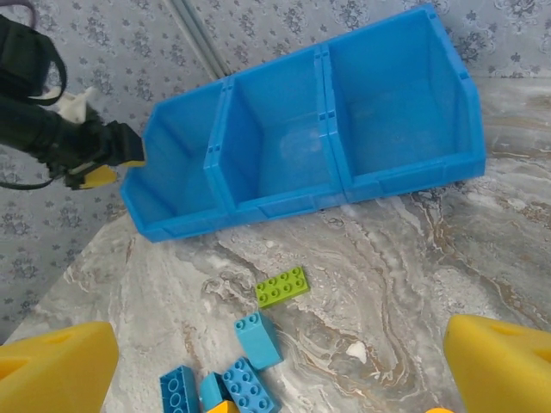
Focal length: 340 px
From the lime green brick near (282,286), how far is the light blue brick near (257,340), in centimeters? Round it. Best guess: 7 centimeters.
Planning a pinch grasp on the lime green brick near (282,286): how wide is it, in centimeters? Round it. Somewhere near 3 centimeters.
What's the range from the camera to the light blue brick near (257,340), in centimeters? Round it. Approximately 36 centimeters.
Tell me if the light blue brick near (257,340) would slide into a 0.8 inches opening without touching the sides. Nope.
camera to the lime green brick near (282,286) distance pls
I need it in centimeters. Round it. Estimated at 40 centimeters.
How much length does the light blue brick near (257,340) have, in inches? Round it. Looks like 2 inches.
